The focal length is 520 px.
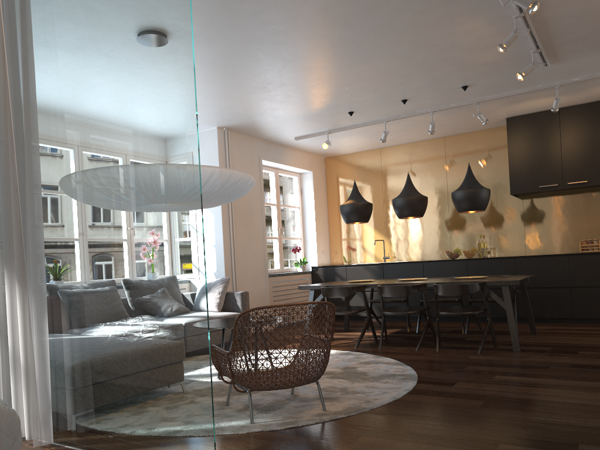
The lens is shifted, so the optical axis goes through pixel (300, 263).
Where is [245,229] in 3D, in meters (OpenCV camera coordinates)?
(-0.76, -0.48, 7.16)

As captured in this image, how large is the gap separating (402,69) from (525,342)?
10.0 feet

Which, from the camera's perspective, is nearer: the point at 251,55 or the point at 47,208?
the point at 47,208

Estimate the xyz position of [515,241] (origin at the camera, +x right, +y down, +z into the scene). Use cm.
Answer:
(312, -32, 752)

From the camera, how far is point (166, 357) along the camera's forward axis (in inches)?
96.2

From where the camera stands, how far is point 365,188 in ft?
28.7

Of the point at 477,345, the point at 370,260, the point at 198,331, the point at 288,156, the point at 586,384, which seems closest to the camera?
the point at 198,331

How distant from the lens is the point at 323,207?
905 centimetres

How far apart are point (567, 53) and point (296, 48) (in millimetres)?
2600

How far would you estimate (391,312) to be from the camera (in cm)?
538

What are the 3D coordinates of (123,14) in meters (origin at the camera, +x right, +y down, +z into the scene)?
(-0.86, -1.22, 2.53)

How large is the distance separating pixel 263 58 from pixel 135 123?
8.01ft

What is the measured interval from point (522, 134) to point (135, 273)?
20.1ft

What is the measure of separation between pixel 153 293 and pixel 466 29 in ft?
11.2

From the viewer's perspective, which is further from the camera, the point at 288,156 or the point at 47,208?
the point at 288,156

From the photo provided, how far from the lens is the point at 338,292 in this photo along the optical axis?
564 centimetres

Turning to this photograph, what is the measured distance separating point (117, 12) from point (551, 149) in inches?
235

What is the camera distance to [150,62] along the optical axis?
2.44m

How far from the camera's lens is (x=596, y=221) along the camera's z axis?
22.8 feet

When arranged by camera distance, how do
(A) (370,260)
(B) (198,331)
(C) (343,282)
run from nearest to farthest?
(B) (198,331)
(C) (343,282)
(A) (370,260)

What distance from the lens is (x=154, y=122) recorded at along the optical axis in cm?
244

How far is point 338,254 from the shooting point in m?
9.08

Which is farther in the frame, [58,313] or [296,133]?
[296,133]
